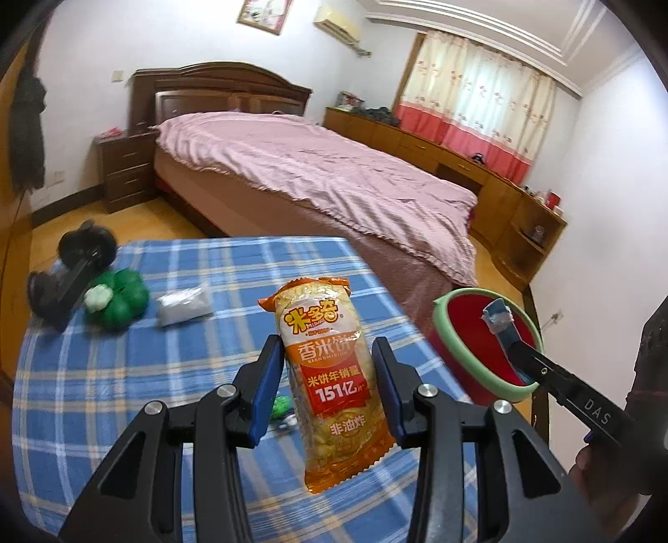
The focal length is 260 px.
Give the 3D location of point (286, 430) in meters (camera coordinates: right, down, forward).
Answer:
(-0.040, 0.138, 0.200)

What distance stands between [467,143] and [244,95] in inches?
102.16

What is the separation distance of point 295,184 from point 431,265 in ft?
1.903

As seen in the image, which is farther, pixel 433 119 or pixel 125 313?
pixel 433 119

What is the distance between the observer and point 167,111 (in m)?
1.331

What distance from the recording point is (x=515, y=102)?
194.6 centimetres

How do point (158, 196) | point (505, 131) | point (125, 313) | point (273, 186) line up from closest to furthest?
1. point (125, 313)
2. point (273, 186)
3. point (158, 196)
4. point (505, 131)

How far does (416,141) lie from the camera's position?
2663 mm

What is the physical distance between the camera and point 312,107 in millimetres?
2825

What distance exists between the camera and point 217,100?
1654 millimetres

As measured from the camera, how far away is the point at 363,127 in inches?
114.25

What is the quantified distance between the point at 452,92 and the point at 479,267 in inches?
87.75

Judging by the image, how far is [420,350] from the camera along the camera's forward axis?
0.327 m

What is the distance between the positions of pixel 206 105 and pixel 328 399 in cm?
234.4

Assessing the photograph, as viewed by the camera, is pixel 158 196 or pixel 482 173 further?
pixel 482 173

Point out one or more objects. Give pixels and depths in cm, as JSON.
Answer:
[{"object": "pink cover", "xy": [334, 184], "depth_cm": 94.0}, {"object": "blue plaid table", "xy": [125, 397], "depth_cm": 16.8}, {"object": "white wrapper", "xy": [184, 309], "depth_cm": 25.3}, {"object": "orange rice-cracker snack bag", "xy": [330, 388], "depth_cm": 9.9}]

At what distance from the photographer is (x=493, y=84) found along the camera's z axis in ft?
6.601

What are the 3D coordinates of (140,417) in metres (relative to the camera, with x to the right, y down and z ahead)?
(-0.060, 0.044, 0.055)
